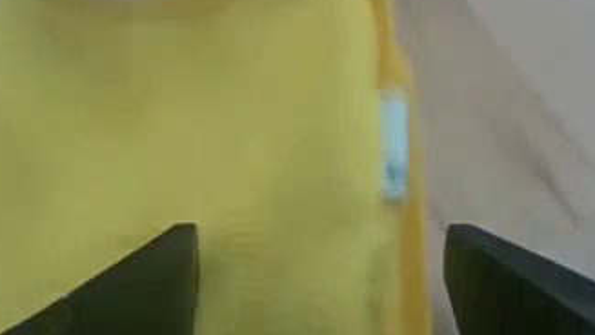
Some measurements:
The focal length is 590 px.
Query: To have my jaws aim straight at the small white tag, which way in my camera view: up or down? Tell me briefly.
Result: Up, toward the small white tag.
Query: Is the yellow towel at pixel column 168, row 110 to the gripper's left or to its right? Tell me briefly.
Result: Hmm, left.
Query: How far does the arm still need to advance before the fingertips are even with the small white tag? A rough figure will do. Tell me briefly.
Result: 4 cm ahead.
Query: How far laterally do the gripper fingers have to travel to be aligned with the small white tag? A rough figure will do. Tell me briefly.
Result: Roughly 2 cm right for the small white tag.
